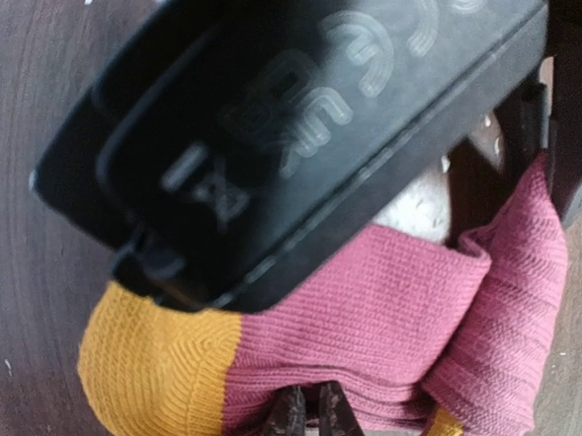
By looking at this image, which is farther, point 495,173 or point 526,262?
point 495,173

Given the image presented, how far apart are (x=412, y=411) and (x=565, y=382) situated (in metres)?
0.104

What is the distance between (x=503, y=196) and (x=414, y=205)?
0.124ft

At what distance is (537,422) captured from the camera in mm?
112

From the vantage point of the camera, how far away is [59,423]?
0.286 feet

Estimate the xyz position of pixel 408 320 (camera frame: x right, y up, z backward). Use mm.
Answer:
(32, -28, -85)

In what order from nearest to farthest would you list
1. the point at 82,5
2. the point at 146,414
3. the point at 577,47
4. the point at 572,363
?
the point at 577,47, the point at 146,414, the point at 82,5, the point at 572,363

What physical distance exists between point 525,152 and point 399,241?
0.046 m

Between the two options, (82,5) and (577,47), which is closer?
(577,47)

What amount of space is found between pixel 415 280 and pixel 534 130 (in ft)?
0.174

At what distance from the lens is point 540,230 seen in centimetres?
7.4

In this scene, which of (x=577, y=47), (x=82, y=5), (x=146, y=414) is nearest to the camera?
(x=577, y=47)

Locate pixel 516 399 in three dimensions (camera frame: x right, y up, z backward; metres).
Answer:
(0.061, -0.050, -0.067)

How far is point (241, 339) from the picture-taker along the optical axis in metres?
0.089

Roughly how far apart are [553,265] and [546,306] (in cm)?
1.2

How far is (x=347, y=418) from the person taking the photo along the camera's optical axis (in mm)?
68

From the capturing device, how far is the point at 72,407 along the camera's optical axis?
3.46 inches

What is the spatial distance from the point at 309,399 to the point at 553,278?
7.7 cm

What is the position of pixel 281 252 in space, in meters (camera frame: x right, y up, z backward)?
(-0.001, -0.003, -0.026)

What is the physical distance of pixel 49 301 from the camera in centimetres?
8.6

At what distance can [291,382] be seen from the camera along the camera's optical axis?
86mm

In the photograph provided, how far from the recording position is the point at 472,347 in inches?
3.10

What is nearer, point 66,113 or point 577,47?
point 577,47
